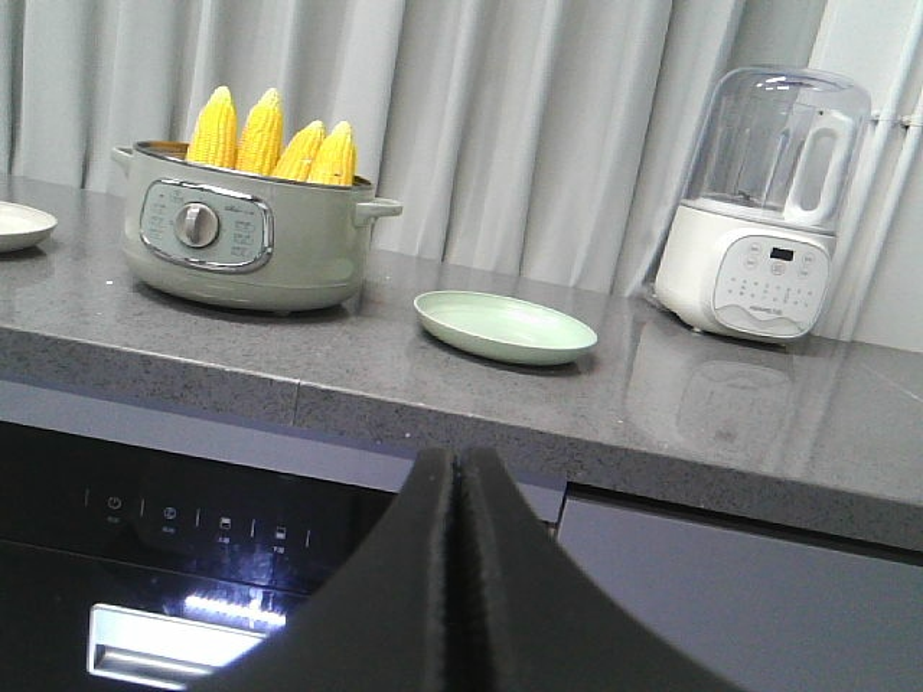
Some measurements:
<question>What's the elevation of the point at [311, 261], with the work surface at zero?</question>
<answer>65 millimeters</answer>
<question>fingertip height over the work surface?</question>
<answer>156 millimeters</answer>
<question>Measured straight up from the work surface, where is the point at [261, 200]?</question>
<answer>117 millimeters</answer>
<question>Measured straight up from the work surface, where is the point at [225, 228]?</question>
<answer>88 millimeters</answer>
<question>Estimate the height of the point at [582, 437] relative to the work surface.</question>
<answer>0 millimeters</answer>
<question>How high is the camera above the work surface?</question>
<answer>216 millimeters</answer>
